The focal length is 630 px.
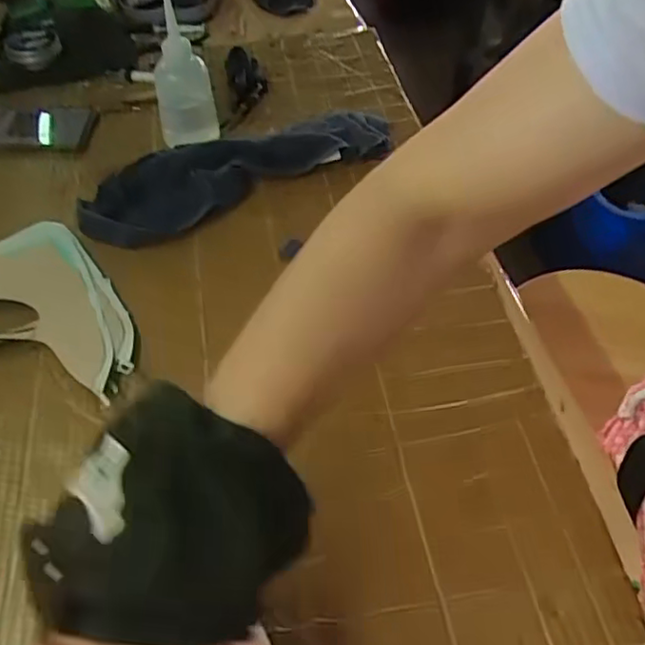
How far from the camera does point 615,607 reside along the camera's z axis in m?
0.429

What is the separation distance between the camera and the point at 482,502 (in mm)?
477

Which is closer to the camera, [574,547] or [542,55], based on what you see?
[542,55]

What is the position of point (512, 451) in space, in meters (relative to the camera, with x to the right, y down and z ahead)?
(0.151, 0.103, 0.504)

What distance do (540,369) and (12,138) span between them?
2.108ft

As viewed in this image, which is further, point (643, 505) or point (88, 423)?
point (88, 423)

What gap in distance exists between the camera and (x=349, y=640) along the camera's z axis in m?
0.423

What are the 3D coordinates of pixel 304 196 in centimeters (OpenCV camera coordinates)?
(-1.8, -13.1, 65.7)

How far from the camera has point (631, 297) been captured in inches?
32.04

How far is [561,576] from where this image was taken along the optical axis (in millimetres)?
444

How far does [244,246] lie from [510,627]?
1.283ft

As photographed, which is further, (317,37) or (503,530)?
(317,37)

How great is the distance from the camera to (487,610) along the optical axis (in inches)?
16.96

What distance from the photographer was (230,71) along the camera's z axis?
0.782m

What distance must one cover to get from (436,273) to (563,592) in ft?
0.861

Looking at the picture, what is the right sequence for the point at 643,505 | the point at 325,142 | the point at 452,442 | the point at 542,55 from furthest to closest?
the point at 325,142
the point at 452,442
the point at 643,505
the point at 542,55

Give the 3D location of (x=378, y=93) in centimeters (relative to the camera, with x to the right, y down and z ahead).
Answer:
(7.1, -29.0, 80.2)

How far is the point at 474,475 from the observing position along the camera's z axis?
0.491m

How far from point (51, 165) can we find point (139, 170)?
0.113 meters

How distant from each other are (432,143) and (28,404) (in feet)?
1.305

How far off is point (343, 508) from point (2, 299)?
35.8 cm

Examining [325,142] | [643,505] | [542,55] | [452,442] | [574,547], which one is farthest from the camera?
[325,142]

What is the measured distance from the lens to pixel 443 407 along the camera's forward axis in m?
0.527
